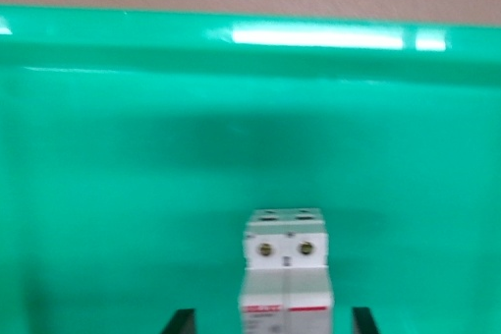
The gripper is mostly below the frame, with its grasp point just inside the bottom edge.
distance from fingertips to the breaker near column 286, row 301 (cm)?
Roughly 2.2 cm

